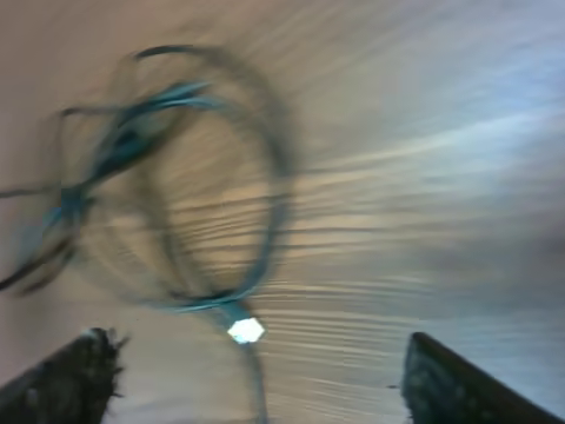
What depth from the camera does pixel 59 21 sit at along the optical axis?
0.36 metres

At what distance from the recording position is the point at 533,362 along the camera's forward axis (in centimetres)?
17.9

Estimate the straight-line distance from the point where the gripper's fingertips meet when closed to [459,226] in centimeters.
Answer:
13.4

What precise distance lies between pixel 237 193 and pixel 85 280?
233mm

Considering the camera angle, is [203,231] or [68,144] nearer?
[203,231]

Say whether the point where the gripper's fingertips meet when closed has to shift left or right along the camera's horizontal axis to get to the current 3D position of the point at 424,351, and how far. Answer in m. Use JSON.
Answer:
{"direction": "right", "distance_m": 0.036}

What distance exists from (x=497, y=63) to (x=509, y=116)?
0.079 feet

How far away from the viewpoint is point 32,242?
0.45m

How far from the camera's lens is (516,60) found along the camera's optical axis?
168 mm

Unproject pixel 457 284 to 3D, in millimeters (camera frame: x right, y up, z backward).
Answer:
(87, -36, -193)

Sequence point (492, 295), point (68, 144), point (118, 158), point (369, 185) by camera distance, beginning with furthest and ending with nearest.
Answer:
point (68, 144)
point (118, 158)
point (369, 185)
point (492, 295)

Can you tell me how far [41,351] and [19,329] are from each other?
2.54 inches

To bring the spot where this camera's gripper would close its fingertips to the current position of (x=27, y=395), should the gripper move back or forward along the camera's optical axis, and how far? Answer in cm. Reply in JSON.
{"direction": "back", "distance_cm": 3.5}

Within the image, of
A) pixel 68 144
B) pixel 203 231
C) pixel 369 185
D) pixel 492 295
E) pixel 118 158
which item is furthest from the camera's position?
pixel 68 144

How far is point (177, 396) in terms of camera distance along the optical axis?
1.077 feet

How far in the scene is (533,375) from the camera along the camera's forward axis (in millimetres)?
180

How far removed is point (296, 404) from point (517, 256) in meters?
0.17

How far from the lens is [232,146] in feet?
0.85

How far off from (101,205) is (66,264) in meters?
0.11

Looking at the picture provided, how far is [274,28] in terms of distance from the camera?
0.23m

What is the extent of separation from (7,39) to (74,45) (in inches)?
5.83

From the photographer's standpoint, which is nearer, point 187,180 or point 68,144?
point 187,180

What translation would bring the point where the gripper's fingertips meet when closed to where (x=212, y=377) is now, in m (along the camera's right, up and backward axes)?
(-0.051, -0.097, -0.205)

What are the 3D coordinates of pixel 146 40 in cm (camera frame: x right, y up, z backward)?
(-10.7, 13.5, -29.4)

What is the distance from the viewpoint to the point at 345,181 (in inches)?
8.61

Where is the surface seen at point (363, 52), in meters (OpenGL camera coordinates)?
(0.043, 0.085, -0.204)

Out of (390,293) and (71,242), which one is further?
(71,242)
